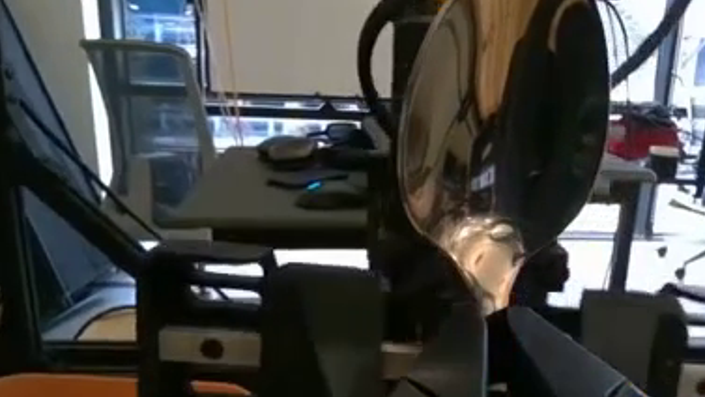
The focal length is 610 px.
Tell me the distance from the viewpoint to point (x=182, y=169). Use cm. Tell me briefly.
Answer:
The camera sees point (x=182, y=169) at a depth of 234.2 cm.
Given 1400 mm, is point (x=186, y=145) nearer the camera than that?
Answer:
no
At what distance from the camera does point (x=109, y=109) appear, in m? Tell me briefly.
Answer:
Point (x=109, y=109) appears at a camera distance of 2.351 m.
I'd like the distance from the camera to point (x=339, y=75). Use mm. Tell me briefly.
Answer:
Point (x=339, y=75) is at a depth of 3168 mm.
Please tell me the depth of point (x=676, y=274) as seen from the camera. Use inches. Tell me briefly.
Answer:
Measured from the camera, point (x=676, y=274) is 124.6 in away.
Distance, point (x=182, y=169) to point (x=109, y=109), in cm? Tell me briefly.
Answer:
Between point (x=182, y=169) and point (x=109, y=109), the distance is 32.9 cm.
